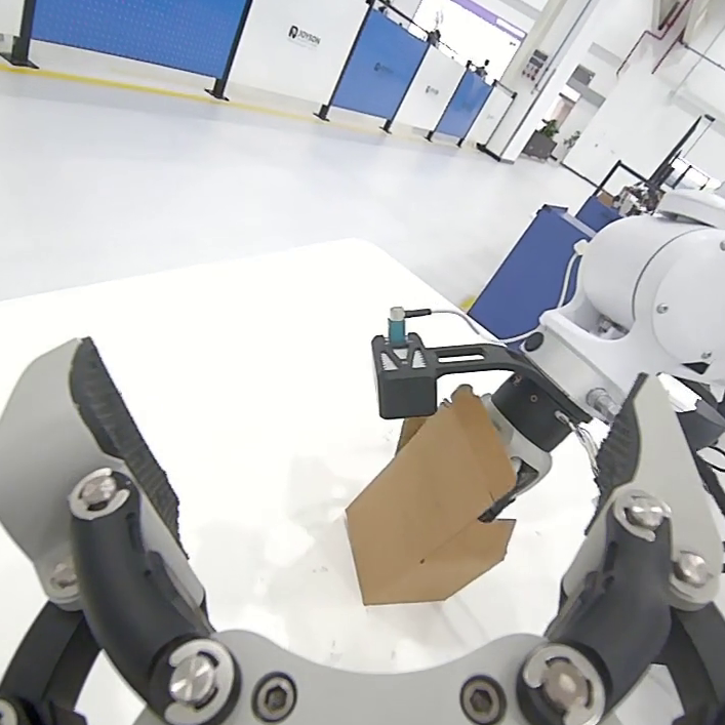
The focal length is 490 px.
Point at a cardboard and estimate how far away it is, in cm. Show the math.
Location: (417, 537)
Edge pixels: (394, 456), (471, 580)
Size in the image = √((471 − 394)² + (580 − 456)²) = 146 px
Actual size ≈ 10.7 cm
Distance = focal length × actual size ÷ size in the image = 490 × 10.7 ÷ 146 = 35.9 cm
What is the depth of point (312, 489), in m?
0.43
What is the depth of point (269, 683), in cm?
6.2
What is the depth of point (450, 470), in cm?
31.7
